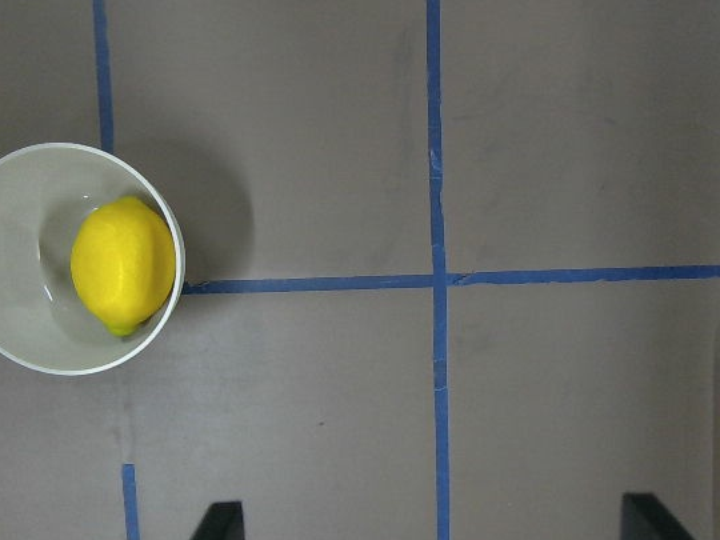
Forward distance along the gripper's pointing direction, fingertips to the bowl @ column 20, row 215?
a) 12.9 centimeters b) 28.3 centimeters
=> b
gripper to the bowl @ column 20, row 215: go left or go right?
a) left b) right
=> a
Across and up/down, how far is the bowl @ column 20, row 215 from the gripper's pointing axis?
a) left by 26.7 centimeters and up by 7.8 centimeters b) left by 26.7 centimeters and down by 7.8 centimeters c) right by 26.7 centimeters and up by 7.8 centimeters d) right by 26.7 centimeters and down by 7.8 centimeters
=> a
